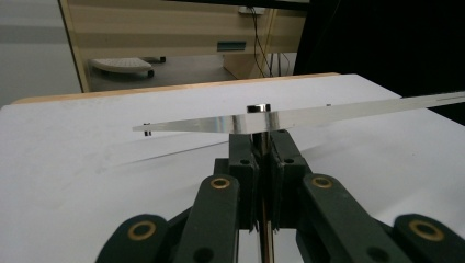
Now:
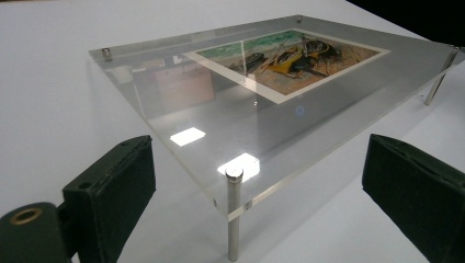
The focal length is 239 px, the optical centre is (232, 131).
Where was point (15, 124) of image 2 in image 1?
[160, 183]
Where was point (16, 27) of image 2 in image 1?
[150, 111]
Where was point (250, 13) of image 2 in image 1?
[309, 103]
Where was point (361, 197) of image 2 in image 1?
out of view
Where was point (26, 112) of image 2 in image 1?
[165, 175]
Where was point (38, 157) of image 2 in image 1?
[177, 209]
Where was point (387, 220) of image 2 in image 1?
out of view
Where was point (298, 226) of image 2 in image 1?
out of view
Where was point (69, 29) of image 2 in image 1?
[182, 112]
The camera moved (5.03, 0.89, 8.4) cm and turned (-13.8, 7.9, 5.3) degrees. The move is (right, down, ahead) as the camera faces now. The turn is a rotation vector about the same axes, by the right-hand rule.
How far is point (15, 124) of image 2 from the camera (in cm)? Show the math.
In image 1: (160, 183)
Lens distortion: small
With the camera's turn undone = (160, 183) rotated by (13.8, -7.9, -5.3) degrees = (127, 134)
Parallax in x = 127 - 15 = 112 px
Pixels from centre = 127 - 232 = -105 px
Depth = (focal length · move right - pixels from centre · move ahead) / parallax = (239 · 5.03 - (-105) · 8.4) / 112 = (1202.17 - (-882)) / 112 = 2084.17 / 112 = 18.6 cm
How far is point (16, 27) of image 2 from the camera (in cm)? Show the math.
In image 1: (150, 111)
Lens distortion: small
With the camera's turn undone = (150, 111) rotated by (13.8, -7.9, -5.3) degrees = (101, 58)
Parallax in x = 101 - 16 = 85 px
Pixels from centre = 101 - 232 = -131 px
Depth = (focal length · move right - pixels from centre · move ahead) / parallax = (239 · 5.03 - (-131) · 8.4) / 85 = (1202.17 - (-1100.4)) / 85 = 2302.57 / 85 = 27.1 cm
